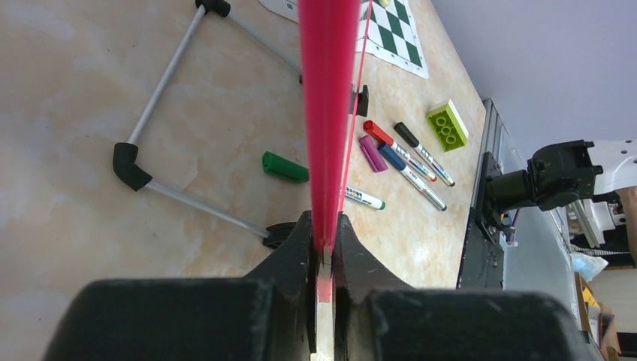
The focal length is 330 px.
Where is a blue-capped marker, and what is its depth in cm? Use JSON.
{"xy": [387, 153], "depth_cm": 35.3}
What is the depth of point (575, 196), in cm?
46.2
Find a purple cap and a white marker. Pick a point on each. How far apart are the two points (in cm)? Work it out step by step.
Purple cap: at (368, 147), depth ≈ 33.1 cm
White marker: at (354, 195), depth ≈ 29.4 cm
Difference in the image plane ≈ 5.0 cm
Depth difference = 33.1 − 29.4 = 3.7 cm
Total distance = √(difference in the image plane² + depth difference²) = √(5.0² + 3.7²) = 6.2 cm
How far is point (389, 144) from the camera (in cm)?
35.9
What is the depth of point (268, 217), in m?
0.229
